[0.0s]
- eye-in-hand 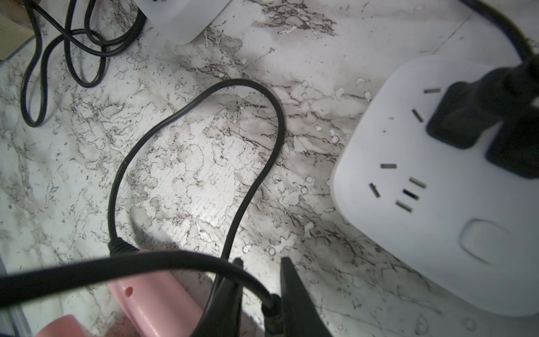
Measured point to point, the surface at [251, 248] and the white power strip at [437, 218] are 11 centimeters apart.
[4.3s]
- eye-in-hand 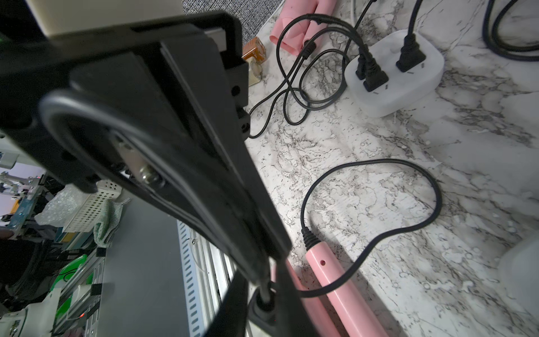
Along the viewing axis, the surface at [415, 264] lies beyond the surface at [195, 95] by 14 centimeters.
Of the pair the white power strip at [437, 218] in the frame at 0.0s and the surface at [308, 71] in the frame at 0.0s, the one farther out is the surface at [308, 71] in the frame at 0.0s.
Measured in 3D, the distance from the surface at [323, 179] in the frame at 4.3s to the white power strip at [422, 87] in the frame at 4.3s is 16 centimeters.
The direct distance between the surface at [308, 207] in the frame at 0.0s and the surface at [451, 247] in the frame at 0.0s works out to 7 centimeters.
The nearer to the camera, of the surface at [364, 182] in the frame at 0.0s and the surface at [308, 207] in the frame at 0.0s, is the surface at [364, 182] in the frame at 0.0s.
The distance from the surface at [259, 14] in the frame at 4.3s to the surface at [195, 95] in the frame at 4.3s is 67 centimeters.
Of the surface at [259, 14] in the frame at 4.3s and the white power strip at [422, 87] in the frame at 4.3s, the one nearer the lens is the white power strip at [422, 87] in the frame at 4.3s.
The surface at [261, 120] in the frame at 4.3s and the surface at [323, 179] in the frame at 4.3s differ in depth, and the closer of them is the surface at [323, 179] in the frame at 4.3s.
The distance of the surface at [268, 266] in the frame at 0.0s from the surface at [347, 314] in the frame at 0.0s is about 6 centimeters.
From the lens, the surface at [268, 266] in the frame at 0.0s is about 14 centimeters away.
